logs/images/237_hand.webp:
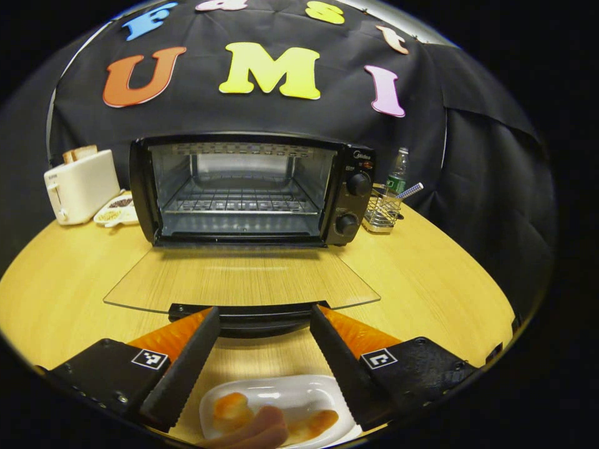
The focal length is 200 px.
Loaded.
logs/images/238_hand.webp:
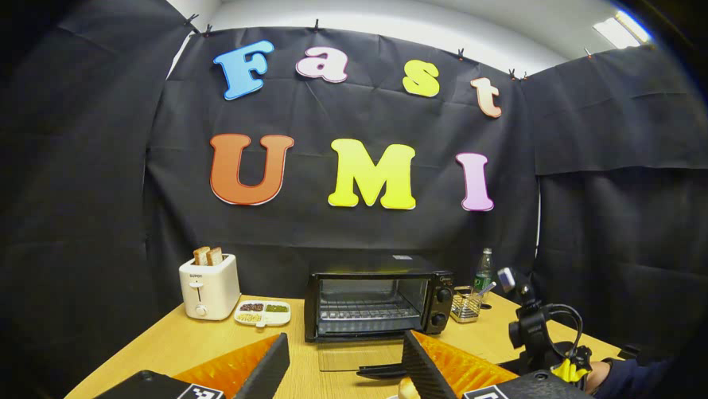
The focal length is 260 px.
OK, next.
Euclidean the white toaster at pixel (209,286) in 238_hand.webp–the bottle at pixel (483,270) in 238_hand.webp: 77.4 centimetres
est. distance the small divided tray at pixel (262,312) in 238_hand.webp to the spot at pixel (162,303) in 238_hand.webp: 48.7 centimetres
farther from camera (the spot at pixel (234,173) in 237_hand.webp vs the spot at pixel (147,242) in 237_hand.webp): the spot at pixel (234,173) in 237_hand.webp
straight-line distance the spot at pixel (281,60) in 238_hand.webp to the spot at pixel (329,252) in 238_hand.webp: 90.7 centimetres
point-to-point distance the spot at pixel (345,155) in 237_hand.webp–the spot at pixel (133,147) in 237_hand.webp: 26.1 centimetres
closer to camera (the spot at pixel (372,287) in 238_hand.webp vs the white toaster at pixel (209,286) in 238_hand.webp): the white toaster at pixel (209,286) in 238_hand.webp
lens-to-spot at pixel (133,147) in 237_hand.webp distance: 15.5 centimetres
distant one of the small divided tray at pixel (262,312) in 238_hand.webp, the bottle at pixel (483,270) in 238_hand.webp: the bottle
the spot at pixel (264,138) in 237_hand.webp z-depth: 20.1 centimetres
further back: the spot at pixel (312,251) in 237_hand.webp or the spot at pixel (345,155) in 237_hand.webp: the spot at pixel (312,251) in 237_hand.webp
